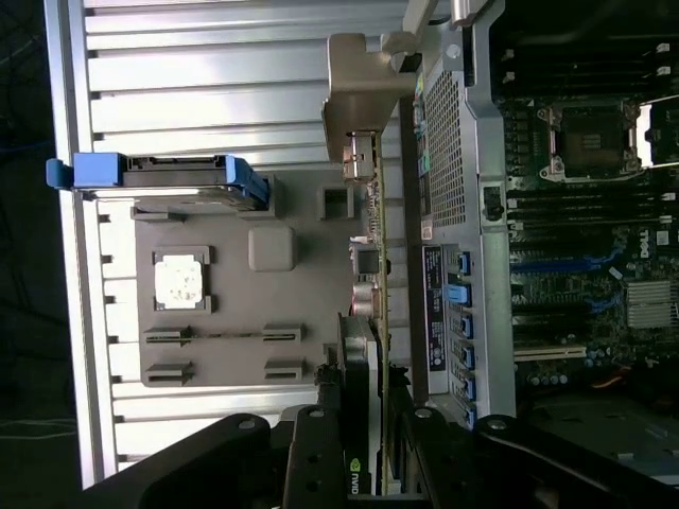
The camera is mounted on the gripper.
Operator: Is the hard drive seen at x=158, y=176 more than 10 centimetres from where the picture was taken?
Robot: yes
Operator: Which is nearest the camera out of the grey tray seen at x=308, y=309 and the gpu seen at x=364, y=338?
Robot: the gpu
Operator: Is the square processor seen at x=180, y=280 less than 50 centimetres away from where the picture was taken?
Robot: yes
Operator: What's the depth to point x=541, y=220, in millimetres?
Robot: 392 millimetres
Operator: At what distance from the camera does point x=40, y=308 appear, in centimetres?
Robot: 124.5 centimetres
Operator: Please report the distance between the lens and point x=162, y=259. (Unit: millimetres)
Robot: 389 millimetres
